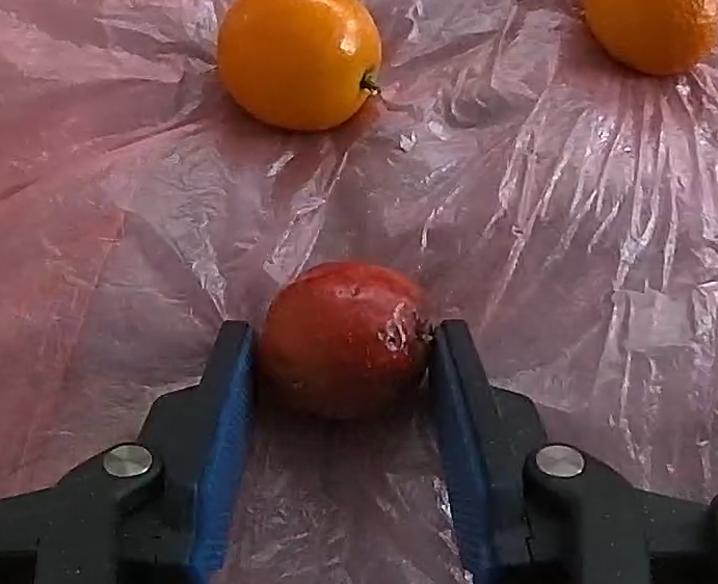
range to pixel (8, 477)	11 cm.
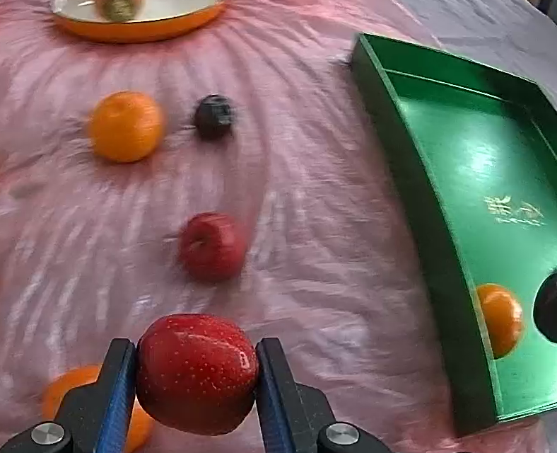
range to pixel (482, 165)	32 cm.
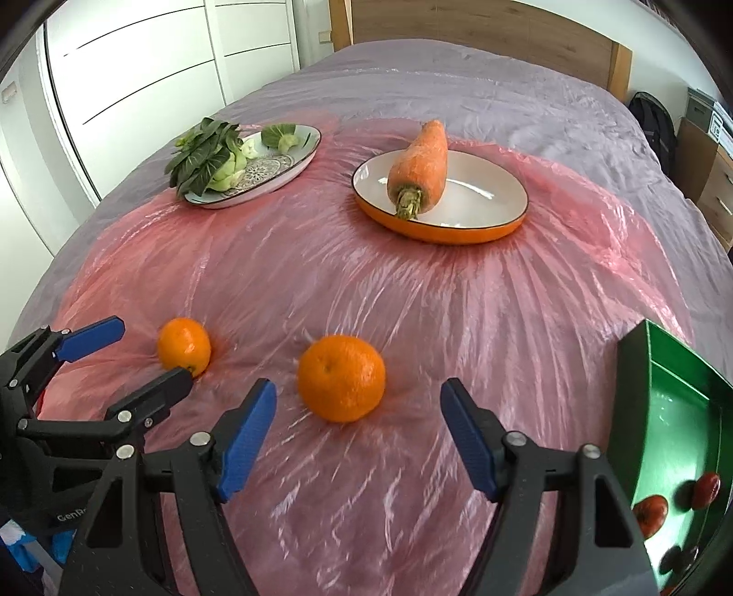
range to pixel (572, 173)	21 cm.
